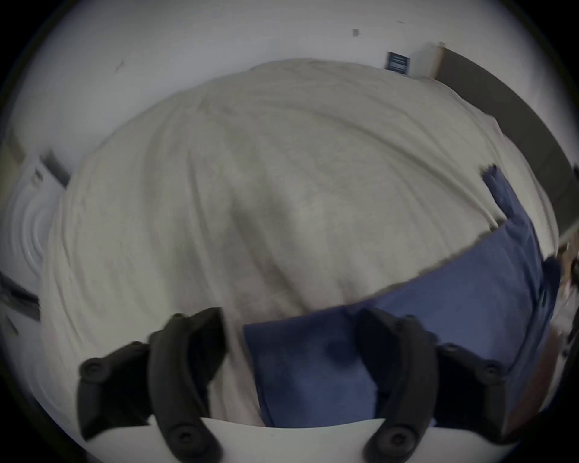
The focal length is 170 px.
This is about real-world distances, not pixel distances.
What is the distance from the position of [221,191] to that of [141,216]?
11.0 cm

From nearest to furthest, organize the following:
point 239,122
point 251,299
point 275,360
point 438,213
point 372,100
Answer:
point 275,360 → point 251,299 → point 438,213 → point 239,122 → point 372,100

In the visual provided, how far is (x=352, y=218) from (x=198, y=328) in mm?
127

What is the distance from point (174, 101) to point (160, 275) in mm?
632

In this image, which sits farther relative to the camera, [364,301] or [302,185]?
[302,185]

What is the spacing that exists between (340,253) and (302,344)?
0.067 meters

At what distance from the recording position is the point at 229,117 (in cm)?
23.1

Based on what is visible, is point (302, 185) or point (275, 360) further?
point (302, 185)

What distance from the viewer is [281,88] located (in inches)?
11.42

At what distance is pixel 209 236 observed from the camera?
0.132 meters

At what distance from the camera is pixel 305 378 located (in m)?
0.081

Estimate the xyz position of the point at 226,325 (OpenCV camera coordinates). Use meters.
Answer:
(-0.043, 0.063, 0.100)

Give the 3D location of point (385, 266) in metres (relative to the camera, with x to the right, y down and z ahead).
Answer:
(0.070, 0.025, 0.112)

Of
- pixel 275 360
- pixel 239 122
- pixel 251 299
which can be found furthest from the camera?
pixel 239 122

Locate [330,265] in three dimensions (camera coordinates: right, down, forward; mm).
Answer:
(29, 23, 116)

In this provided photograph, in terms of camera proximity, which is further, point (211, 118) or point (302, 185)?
point (211, 118)

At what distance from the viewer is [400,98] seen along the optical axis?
26.8 centimetres

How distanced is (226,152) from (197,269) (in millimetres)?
139

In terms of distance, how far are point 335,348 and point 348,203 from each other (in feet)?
0.359

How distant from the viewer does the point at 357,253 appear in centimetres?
11.8

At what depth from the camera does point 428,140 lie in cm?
18.3

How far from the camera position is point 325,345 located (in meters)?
0.090

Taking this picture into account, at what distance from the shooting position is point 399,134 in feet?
0.611
